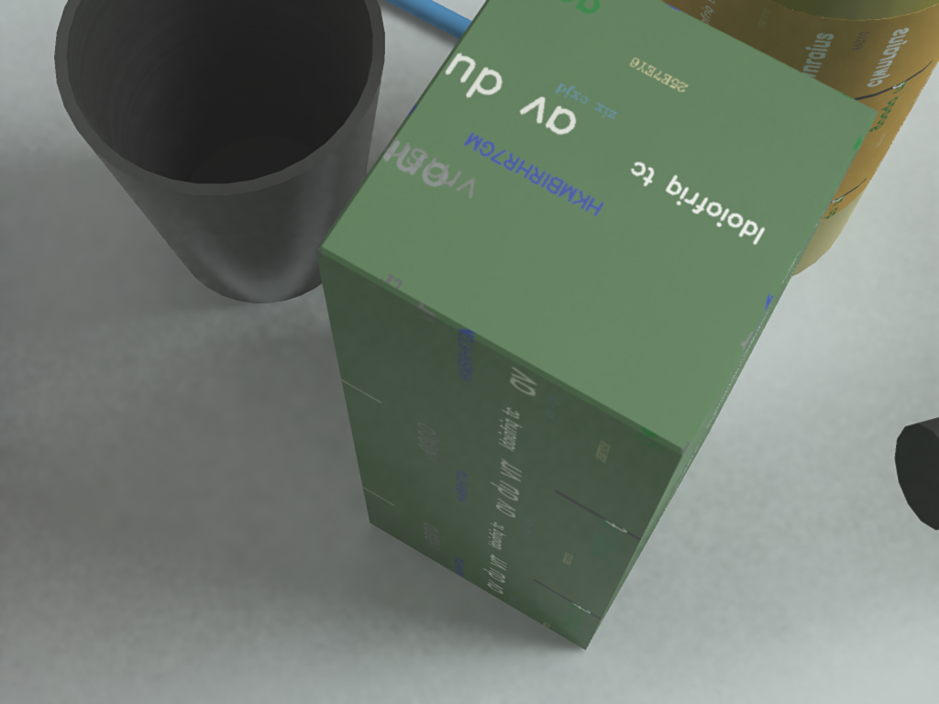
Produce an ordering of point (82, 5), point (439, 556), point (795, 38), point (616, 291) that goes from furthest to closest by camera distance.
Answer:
point (439, 556) → point (82, 5) → point (795, 38) → point (616, 291)

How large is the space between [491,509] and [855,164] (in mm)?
135

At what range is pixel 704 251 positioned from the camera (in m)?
0.267

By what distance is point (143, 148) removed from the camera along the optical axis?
1.458 ft

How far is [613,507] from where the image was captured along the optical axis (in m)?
0.303

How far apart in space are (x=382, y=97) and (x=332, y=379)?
9.3cm

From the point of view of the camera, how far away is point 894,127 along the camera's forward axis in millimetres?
402

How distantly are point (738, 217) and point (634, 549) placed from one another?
8.2 centimetres

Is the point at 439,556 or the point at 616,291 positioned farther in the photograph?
the point at 439,556

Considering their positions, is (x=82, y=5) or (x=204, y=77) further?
(x=204, y=77)

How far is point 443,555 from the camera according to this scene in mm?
433

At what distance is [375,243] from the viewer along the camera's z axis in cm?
26.7

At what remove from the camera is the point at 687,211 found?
0.270 metres

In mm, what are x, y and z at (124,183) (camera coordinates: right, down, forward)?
(-85, -41, 393)

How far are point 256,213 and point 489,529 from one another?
9.6cm

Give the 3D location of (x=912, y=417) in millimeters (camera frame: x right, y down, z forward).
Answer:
(128, 19, 463)

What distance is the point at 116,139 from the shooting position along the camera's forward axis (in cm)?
42.0
